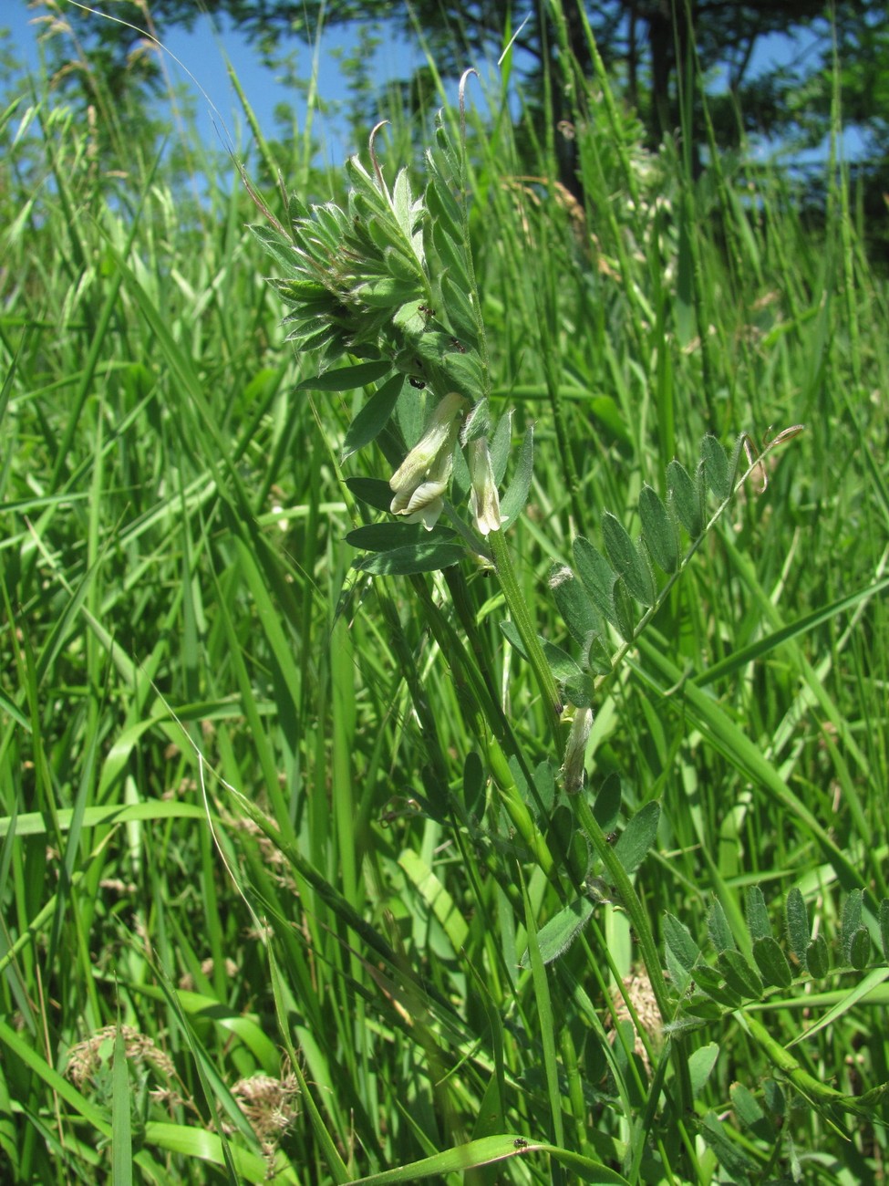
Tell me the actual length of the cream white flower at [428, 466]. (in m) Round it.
Somewhere around 0.02 m.
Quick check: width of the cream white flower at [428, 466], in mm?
It measures about 7 mm.
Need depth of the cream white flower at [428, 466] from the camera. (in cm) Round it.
I'd say 18 cm.
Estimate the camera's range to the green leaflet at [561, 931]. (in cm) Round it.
The green leaflet at [561, 931] sits about 20 cm away.
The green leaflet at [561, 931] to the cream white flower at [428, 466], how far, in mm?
Estimated: 76 mm.
